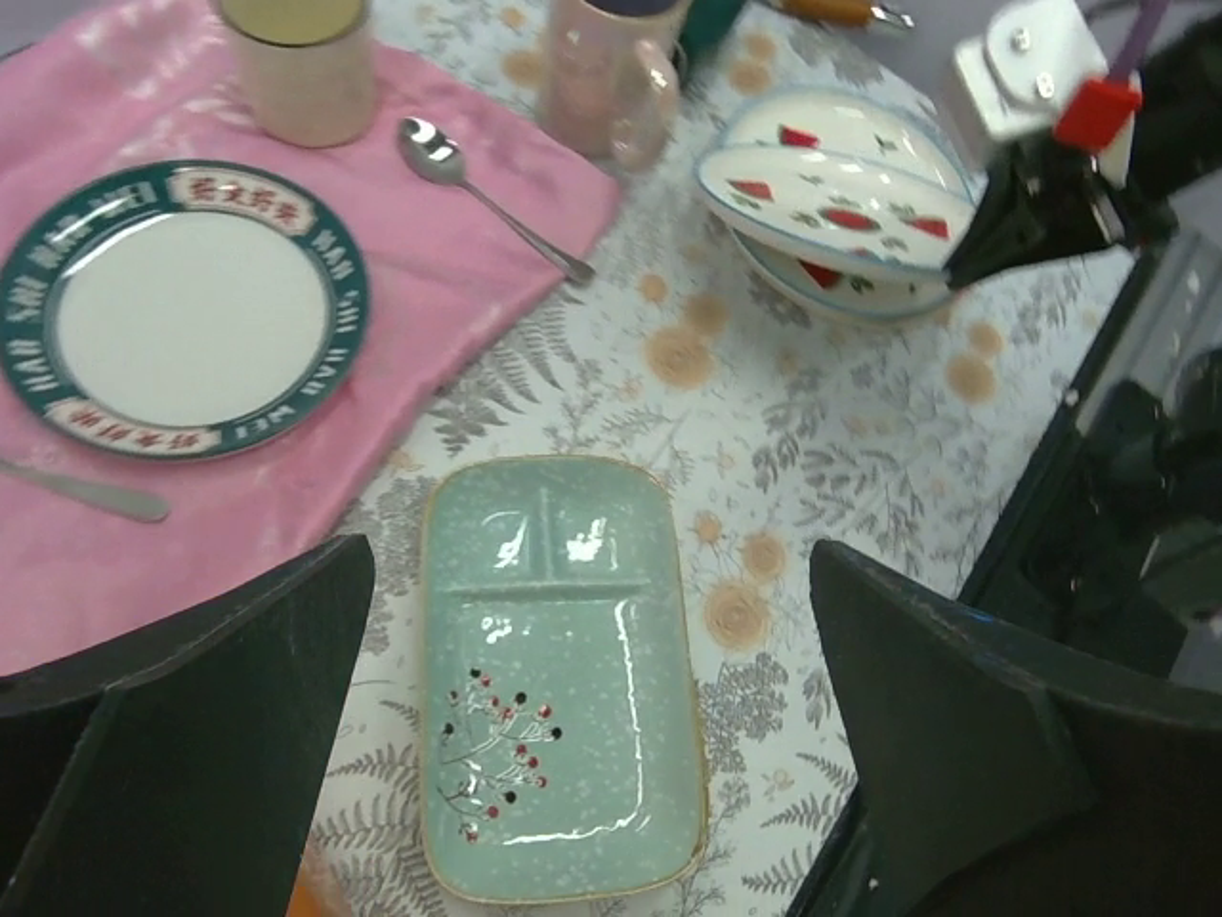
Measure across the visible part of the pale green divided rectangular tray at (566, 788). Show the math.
Actual size ≈ 13.1 cm
Edges: (425, 685), (690, 673)
Size in the image = sqrt((690 - 425)^2 + (685 - 673)^2) = 265 px
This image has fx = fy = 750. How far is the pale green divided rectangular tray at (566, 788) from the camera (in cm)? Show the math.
Distance from the camera = focal length * actual size / size in the image = 750 * 13.1 / 265 = 37.1 cm
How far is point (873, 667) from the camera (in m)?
0.117
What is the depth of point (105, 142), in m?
0.463
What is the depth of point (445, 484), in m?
0.400
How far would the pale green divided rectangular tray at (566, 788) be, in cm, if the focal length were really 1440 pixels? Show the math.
Distance from the camera = focal length * actual size / size in the image = 1440 * 13.1 / 265 = 71.2 cm
